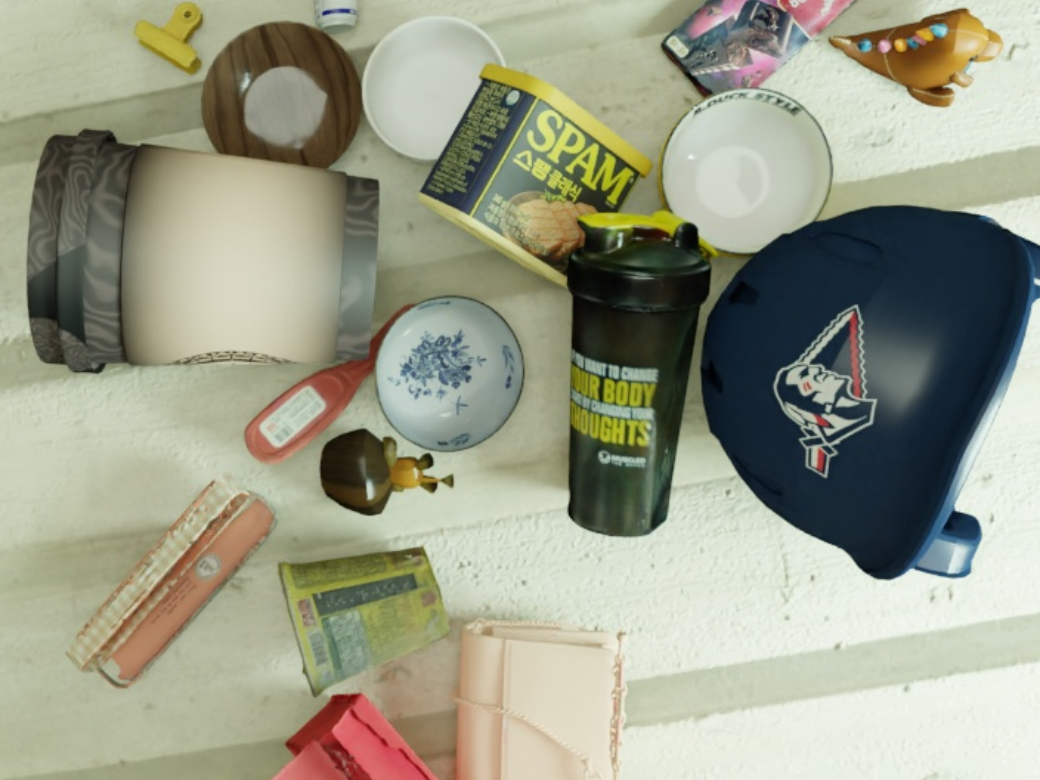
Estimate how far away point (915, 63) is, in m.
0.904
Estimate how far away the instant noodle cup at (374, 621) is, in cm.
98.0
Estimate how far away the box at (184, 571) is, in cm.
100.9
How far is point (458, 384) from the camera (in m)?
0.963
